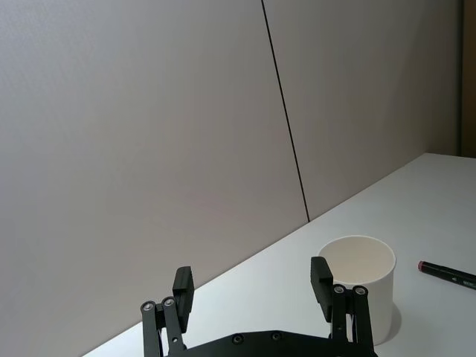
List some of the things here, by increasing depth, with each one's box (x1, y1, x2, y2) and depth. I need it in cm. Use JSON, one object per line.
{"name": "white cup", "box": [319, 236, 396, 345], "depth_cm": 35.7}
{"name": "black marker pen", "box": [418, 261, 476, 290], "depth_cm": 38.0}

